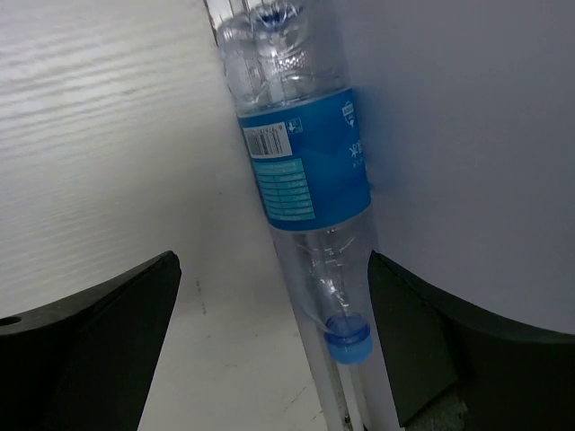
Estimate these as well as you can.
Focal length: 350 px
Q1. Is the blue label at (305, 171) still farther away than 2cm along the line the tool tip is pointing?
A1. yes

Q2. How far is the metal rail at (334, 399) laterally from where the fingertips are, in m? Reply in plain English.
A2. The side offset from the fingertips to the metal rail at (334, 399) works out to 0.045m right.

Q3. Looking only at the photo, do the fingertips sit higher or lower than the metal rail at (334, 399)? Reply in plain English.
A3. In the photo, the fingertips appear higher than the metal rail at (334, 399).

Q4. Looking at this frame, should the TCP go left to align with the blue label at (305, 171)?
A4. no

